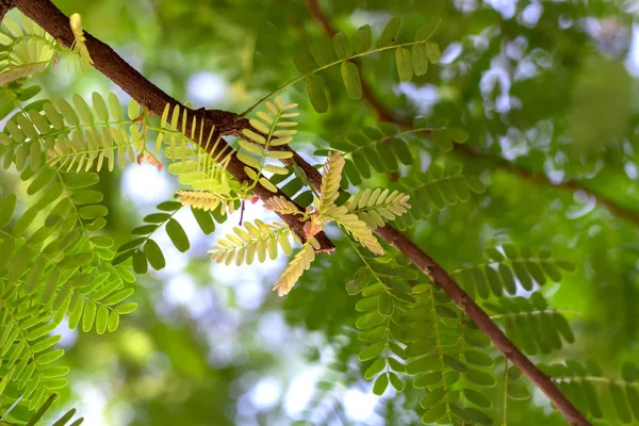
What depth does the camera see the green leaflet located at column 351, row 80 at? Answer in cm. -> 45.5 cm
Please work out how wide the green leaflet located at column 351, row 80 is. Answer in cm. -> 0.7 cm
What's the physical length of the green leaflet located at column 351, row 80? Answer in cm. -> 1.7 cm
